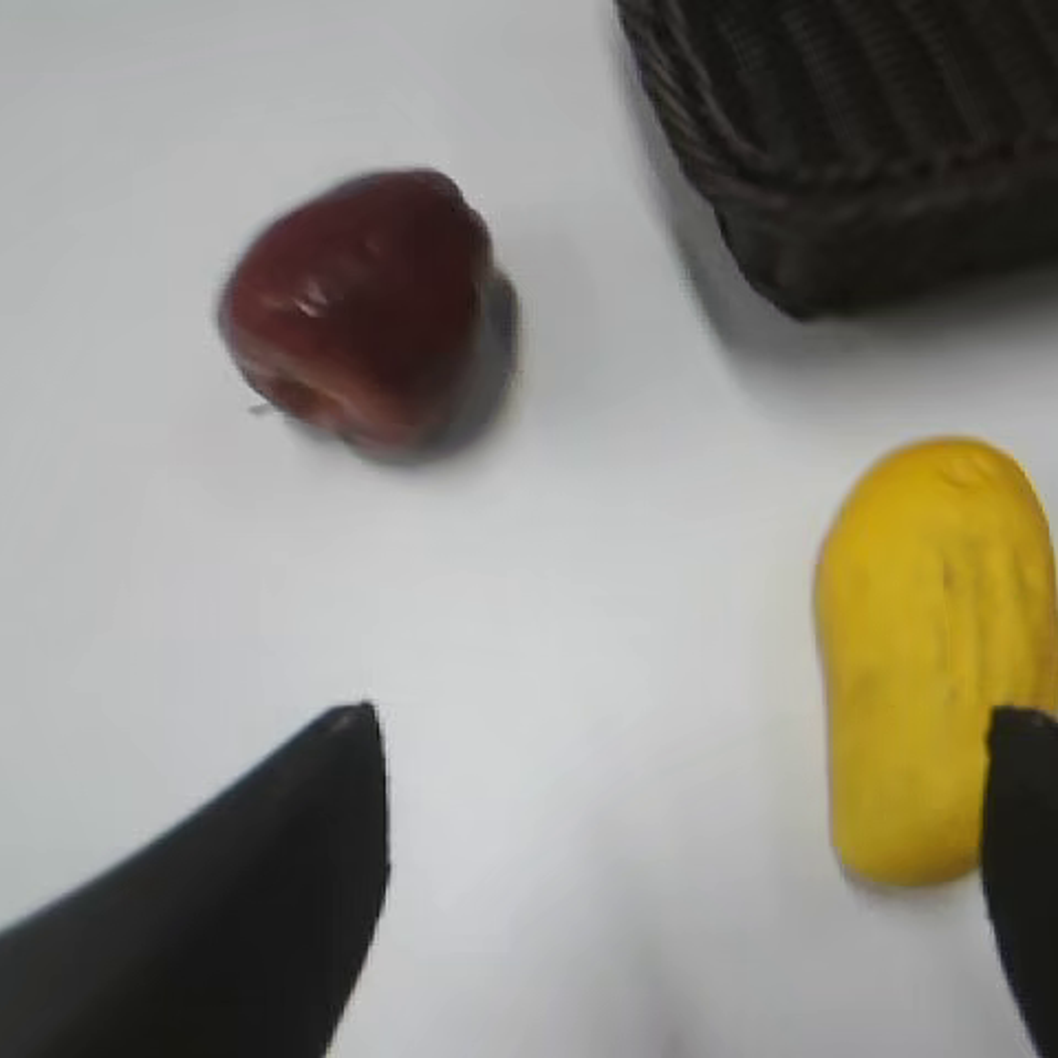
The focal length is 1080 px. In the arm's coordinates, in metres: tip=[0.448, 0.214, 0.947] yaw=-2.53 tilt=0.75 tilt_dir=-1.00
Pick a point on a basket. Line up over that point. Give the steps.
Basket: at (909, 122)
Spot straight below the gripper: (648, 883)
Offset right in the image ~ 0.080 m
Offset up in the image ~ 0.234 m
Image right, in the arm's axes = (cos(yaw), sin(yaw)) = (cos(-2.53), sin(-2.53)) = (-0.819, -0.574)
Image up, in the arm's axes = (-sin(yaw), cos(yaw)) = (0.574, -0.819)
Move = offset right * image right + offset up * image up = 0.080 * (-0.819, -0.574) + 0.234 * (0.574, -0.819) = (0.069, -0.238) m
New position = tip + move = (0.448, 0.214) + (0.069, -0.238) = (0.517, -0.024) m
Length of the move = sqrt(0.069**2 + (-0.238)**2) = 0.248 m
Lined up already (within 0.02 m)? 0.248 >= 0.02, so no
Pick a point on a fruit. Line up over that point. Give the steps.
Fruit: at (937, 583)
Spot straight below the gripper: (648, 883)
Offset right in the image ~ 0.068 m
Offset up in the image ~ 0.067 m
Image right, in the arm's axes = (cos(yaw), sin(yaw)) = (cos(-2.53), sin(-2.53)) = (-0.819, -0.574)
Image up, in the arm's axes = (-sin(yaw), cos(yaw)) = (0.574, -0.819)
Move = offset right * image right + offset up * image up = 0.068 * (-0.819, -0.574) + 0.067 * (0.574, -0.819) = (-0.017, -0.094) m
New position = tip + move = (0.448, 0.214) + (-0.017, -0.094) = (0.431, 0.120) m
Length of the move = sqrt((-0.017)**2 + (-0.094)**2) = 0.096 m
Lined up already (within 0.02 m)? 0.096 >= 0.02, so no
